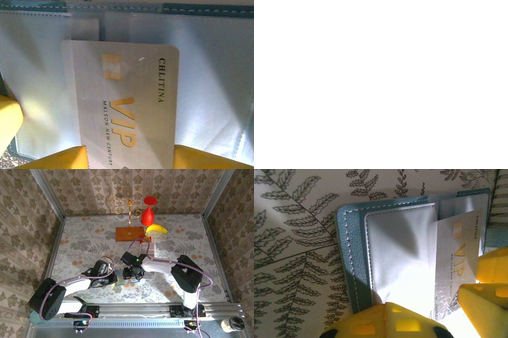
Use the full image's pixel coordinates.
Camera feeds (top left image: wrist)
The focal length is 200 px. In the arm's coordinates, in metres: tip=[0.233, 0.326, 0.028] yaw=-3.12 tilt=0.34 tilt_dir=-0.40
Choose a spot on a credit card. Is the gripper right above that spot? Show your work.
Credit card: at (124, 121)
Going straight down, the gripper lands at: (128, 155)
Error right in the picture ≈ -0.002 m
Error up in the picture ≈ 0.018 m
Picture right, in the arm's axes = (cos(yaw), sin(yaw)) = (cos(-3.12), sin(-3.12)) = (-1.000, -0.022)
Picture up, in the arm's axes = (-sin(yaw), cos(yaw)) = (0.022, -1.000)
Move = error right × picture right + error up × picture up = -0.002 × (-1.000, -0.022) + 0.018 × (0.022, -1.000) = (0.002, -0.018) m
Goal = tip + move = (0.233, 0.326) + (0.002, -0.018) = (0.235, 0.308) m
Distance to move = √(0.002² + (-0.018)²) = 0.018 m
Lined up (within 0.02 m)? 0.018 < 0.02, so yes
